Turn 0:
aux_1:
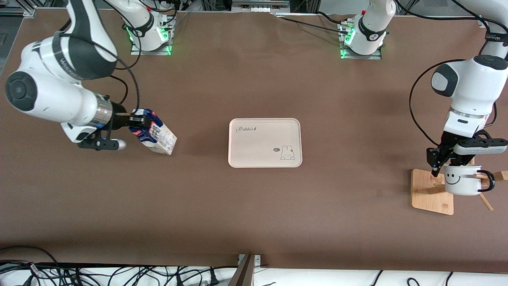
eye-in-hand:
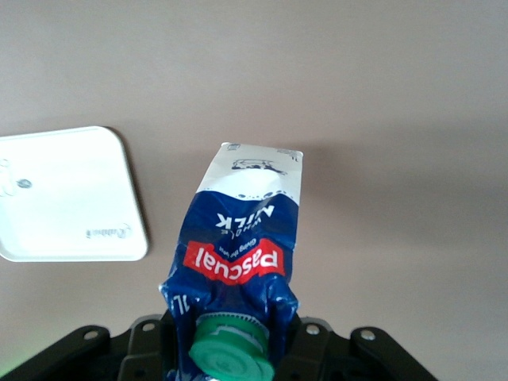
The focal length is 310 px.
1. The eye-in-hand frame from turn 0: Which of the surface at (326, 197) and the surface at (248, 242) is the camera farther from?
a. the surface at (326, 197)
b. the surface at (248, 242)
a
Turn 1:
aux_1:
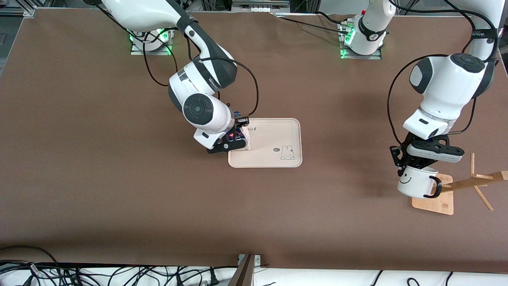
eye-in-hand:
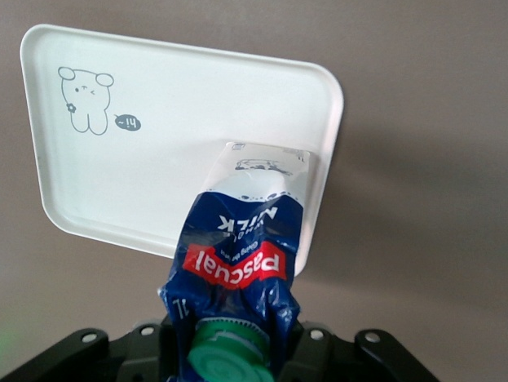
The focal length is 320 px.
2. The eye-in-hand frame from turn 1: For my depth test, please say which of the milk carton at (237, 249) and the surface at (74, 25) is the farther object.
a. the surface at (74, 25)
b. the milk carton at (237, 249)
a
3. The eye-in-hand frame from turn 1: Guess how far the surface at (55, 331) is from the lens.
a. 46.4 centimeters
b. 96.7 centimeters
a
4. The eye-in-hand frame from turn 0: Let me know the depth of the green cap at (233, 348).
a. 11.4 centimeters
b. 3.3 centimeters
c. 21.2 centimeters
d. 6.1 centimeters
a
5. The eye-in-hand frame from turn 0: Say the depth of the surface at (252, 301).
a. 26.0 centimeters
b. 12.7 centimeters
b
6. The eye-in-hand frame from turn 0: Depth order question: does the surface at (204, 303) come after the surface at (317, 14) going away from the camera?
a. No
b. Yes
a
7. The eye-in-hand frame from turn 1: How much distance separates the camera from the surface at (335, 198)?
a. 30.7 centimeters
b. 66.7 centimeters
a
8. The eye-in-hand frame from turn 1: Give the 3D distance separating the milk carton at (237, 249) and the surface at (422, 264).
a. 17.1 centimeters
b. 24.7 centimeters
b
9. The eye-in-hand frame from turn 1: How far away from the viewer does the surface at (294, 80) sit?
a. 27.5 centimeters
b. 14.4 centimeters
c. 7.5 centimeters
a
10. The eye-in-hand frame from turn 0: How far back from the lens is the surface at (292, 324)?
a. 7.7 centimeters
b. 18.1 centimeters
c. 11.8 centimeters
c
